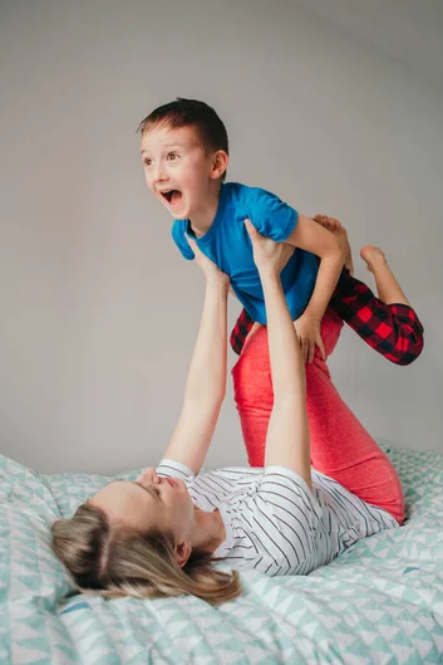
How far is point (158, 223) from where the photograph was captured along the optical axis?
2.40 m

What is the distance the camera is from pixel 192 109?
4.68 ft

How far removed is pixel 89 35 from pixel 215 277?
4.08 ft

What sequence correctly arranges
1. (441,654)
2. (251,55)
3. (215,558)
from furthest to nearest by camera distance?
(251,55)
(215,558)
(441,654)

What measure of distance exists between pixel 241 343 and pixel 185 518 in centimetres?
88

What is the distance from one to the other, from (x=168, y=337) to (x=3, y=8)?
127 centimetres

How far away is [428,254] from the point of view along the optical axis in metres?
2.90

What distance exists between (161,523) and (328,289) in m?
0.74

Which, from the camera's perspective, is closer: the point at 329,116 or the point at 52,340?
the point at 52,340

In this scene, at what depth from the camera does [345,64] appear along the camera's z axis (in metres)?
2.83

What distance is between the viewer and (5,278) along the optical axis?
214 cm

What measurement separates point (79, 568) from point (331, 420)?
0.77 metres

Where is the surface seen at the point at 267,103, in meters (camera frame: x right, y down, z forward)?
(0.19, -0.93, 2.65)

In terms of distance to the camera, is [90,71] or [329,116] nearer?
[90,71]

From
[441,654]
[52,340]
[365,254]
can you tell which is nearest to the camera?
[441,654]

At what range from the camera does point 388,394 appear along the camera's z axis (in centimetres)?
280

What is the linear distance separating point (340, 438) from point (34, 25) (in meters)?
1.76

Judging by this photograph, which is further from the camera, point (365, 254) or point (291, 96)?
point (291, 96)

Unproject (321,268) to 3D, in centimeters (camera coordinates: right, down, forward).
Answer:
(24, -16, 158)

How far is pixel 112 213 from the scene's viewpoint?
2.32 metres

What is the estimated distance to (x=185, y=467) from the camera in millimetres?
1444

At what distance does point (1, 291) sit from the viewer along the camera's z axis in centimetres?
214

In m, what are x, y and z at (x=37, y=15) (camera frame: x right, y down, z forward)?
(-0.64, -1.10, 2.25)
